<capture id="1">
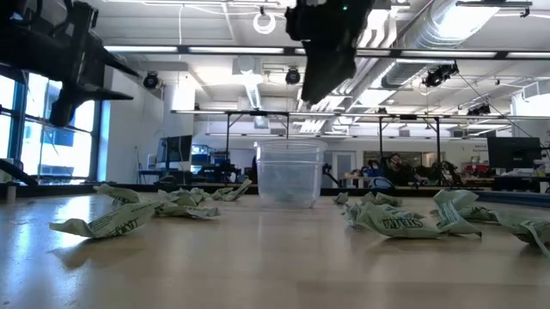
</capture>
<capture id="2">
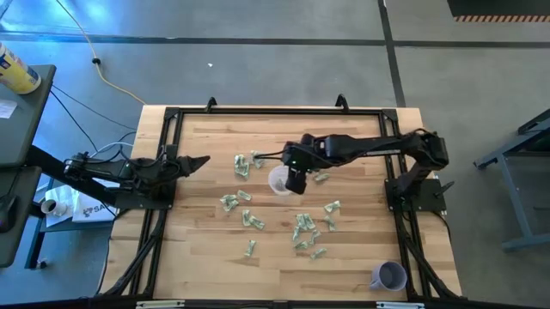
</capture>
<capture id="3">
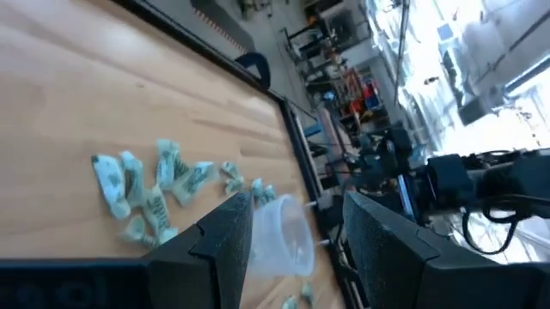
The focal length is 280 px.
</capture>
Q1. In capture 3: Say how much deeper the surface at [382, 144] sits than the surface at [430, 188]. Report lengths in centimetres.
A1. 7.1

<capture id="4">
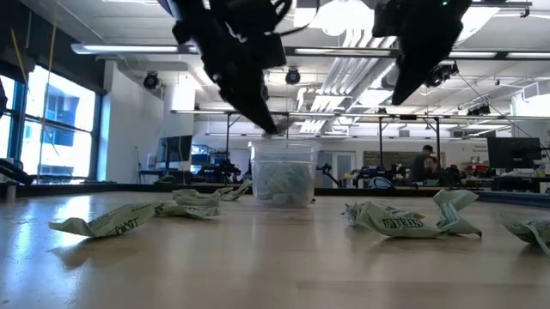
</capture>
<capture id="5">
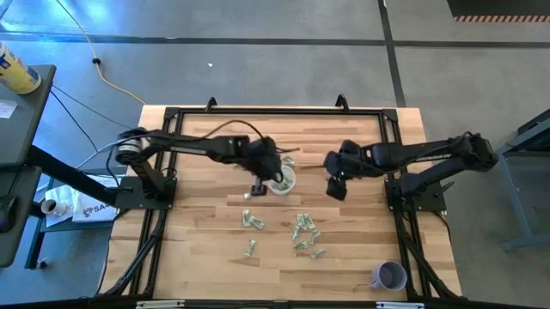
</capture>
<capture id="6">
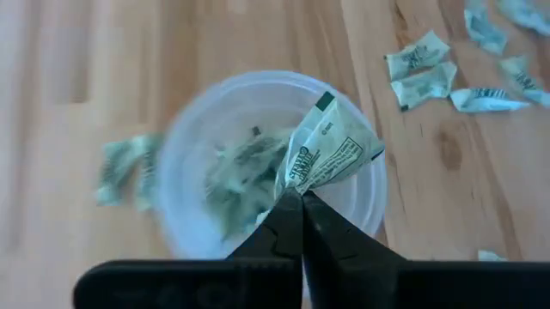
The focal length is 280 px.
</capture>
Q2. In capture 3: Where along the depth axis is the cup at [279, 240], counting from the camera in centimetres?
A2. 32.1

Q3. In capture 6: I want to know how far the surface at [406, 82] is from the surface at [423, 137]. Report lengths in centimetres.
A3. 4.8

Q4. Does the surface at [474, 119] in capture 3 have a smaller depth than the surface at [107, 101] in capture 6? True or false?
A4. False

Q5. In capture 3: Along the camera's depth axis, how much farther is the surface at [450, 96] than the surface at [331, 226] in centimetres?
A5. 325.3

